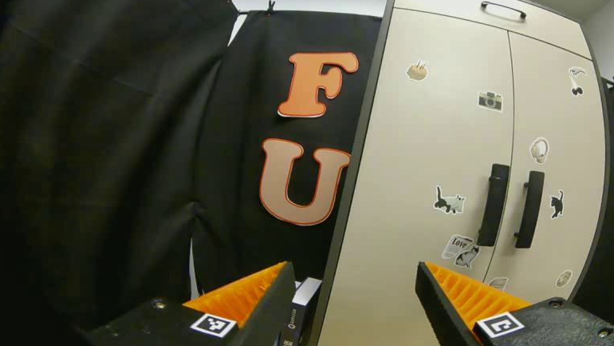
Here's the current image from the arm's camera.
larger camera distance the point at x=568, y=157 or the point at x=237, y=106: The point at x=237, y=106.
est. distance the point at x=237, y=106 to the point at x=331, y=141: 39.9cm.
farther item, the point at x=331, y=141 vs the point at x=393, y=151: The point at x=331, y=141.
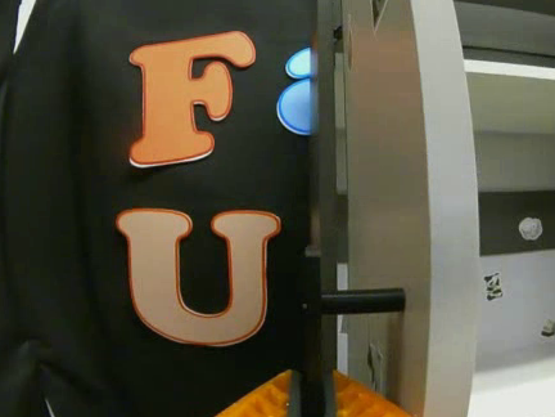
est. distance the point at x=44, y=57 to the point at x=216, y=315: 66.8cm.
